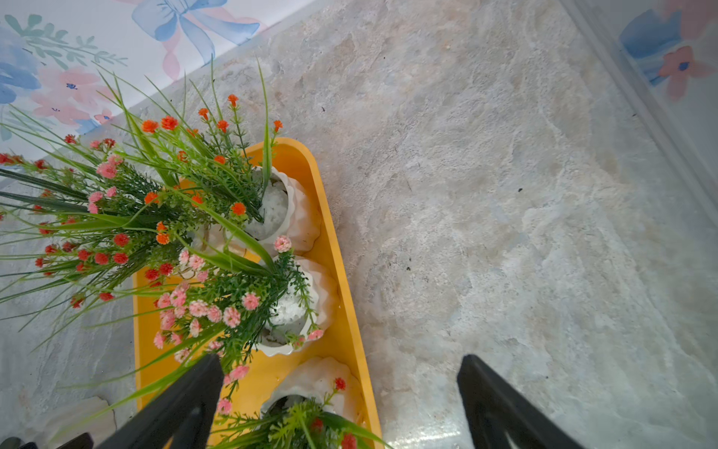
Of the surface at (196, 349) and the surface at (634, 141), the one nearer the lens is the surface at (196, 349).
The surface at (454, 297) lies at roughly 28.5 cm from the camera.
The camera is separated from the surface at (358, 260) by 31.8 cm.
